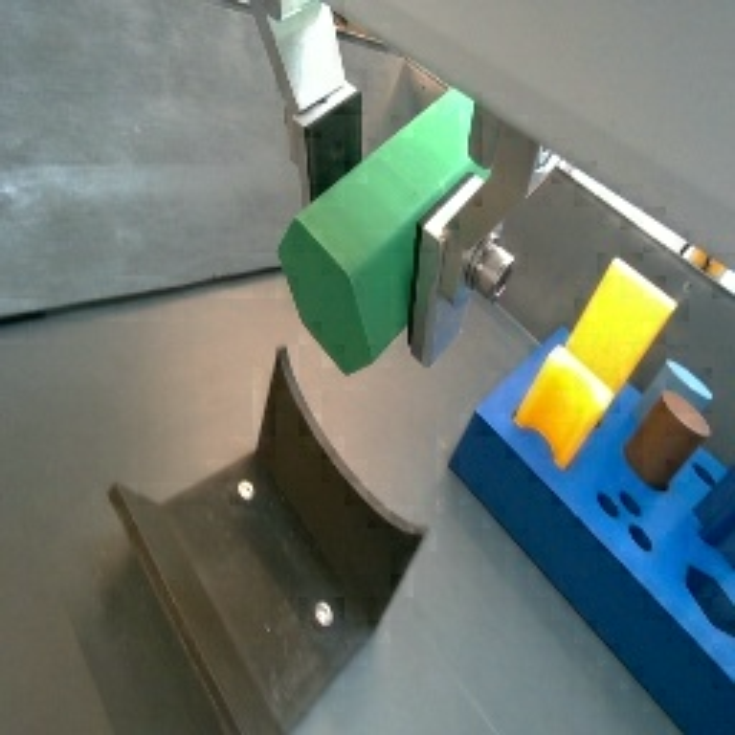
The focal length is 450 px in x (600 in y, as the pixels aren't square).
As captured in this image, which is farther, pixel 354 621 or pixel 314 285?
pixel 354 621

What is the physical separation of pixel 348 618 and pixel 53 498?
17.4cm

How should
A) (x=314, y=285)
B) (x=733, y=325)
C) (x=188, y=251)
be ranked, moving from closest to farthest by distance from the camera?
(x=314, y=285) → (x=188, y=251) → (x=733, y=325)

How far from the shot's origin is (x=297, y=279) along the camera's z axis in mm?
139

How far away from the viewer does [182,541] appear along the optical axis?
0.826 ft

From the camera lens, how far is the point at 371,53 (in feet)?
1.977

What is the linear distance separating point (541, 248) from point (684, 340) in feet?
0.592

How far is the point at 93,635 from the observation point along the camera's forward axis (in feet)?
0.708

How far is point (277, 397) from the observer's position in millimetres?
282

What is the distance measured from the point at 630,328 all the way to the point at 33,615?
0.425 metres

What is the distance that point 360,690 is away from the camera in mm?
245

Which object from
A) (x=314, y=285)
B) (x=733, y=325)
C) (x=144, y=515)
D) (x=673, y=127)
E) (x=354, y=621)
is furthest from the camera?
(x=733, y=325)

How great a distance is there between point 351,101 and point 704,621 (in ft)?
1.115

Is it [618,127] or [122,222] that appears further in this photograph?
[122,222]

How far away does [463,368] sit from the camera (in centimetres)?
48.6

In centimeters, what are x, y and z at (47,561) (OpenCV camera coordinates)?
(-16.0, 7.5, 22.8)

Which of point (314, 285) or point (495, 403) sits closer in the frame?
point (314, 285)

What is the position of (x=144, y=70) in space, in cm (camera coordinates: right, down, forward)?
(-18.5, -19.3, 38.4)

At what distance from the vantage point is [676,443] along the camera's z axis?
1.169 feet

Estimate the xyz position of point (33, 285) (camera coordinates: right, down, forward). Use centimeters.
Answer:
(-23.1, -4.3, 31.5)

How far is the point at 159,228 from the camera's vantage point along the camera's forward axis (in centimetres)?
38.1

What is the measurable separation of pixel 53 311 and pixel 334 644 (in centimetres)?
27.2

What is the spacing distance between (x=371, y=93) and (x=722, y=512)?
0.514m
